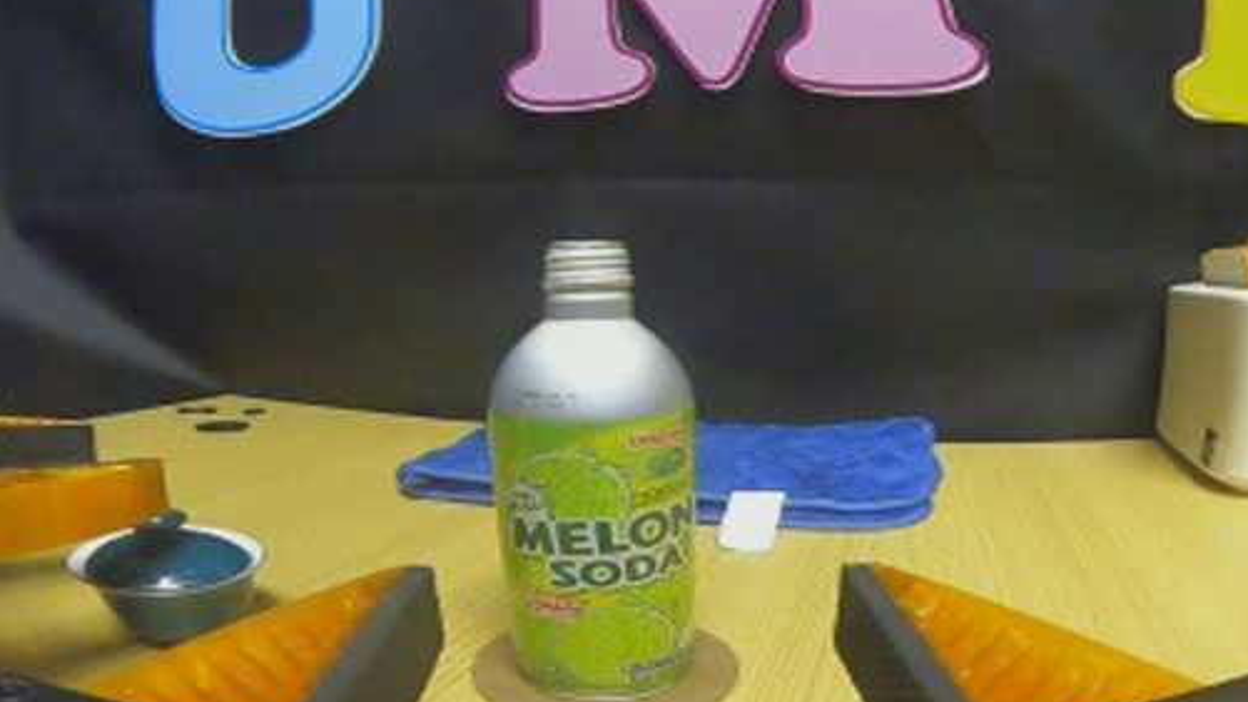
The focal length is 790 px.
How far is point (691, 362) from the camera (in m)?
0.588
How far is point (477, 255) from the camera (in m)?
0.613
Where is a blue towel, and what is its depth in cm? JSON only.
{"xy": [863, 471], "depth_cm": 43.0}
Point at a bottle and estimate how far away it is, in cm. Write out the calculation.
Position in the image: (596, 489)
Endpoints: (495, 474), (694, 468)
Span in pixels = sqrt((694 - 495)^2 + (474 - 468)^2) = 199 px
Real span: about 5.7 cm
Depth = focal length * real span / span in pixels = 790 * 5.7 / 199 = 22.6 cm
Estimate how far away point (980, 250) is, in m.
0.521
